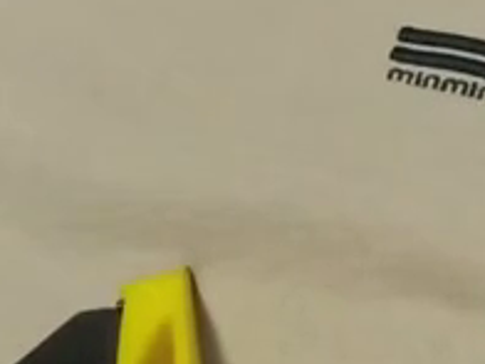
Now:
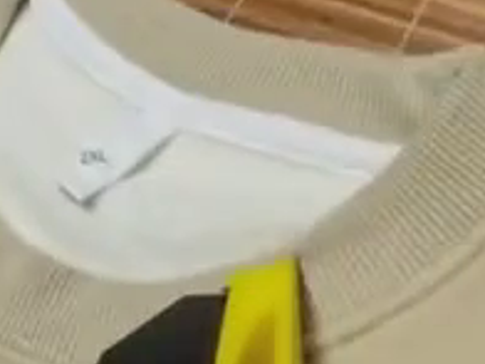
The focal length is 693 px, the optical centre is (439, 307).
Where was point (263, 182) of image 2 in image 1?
out of view
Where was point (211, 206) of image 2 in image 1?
out of view
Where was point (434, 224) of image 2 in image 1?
out of view
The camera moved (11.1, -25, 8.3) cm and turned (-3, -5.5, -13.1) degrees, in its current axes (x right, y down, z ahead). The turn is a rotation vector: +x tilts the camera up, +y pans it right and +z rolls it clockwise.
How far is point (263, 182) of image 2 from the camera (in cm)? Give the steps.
Same point in image 1: out of view, so can't triangulate
Depth by eye ≈ 19.8 cm
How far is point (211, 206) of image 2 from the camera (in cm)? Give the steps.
Same point in image 1: out of view, so can't triangulate
Depth by eye ≈ 19.6 cm
